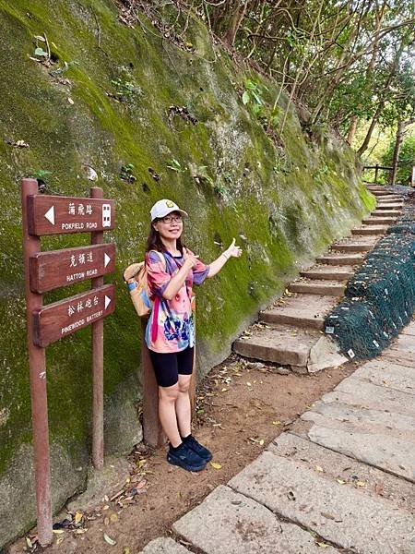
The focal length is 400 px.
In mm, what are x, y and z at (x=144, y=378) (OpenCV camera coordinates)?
(-458, 732, 2906)

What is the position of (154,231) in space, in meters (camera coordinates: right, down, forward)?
(-0.37, -0.31, 2.76)

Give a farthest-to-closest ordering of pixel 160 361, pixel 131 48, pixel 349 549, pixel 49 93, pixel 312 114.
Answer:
pixel 312 114, pixel 131 48, pixel 49 93, pixel 160 361, pixel 349 549

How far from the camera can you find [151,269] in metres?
2.62

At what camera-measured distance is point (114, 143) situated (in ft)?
12.5

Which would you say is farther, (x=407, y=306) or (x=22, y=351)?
(x=407, y=306)

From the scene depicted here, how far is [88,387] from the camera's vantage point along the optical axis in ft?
9.09

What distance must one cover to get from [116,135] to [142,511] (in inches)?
126

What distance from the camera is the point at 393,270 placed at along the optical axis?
6113mm

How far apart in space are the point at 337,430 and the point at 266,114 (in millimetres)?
6621

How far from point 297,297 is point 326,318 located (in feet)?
3.65

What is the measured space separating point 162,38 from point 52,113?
3162 millimetres

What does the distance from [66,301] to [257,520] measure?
1.63 meters

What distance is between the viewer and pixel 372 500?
239 cm

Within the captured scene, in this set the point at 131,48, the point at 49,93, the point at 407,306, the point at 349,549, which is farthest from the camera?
the point at 407,306

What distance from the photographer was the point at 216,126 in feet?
19.5

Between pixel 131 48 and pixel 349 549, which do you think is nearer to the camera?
pixel 349 549

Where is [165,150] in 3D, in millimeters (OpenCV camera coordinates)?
(-495, -1496, 4730)

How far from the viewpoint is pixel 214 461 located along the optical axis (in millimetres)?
2902

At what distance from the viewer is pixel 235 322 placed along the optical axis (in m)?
4.81

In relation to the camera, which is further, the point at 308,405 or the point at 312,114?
the point at 312,114

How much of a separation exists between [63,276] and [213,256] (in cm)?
282

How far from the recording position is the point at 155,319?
2688 mm
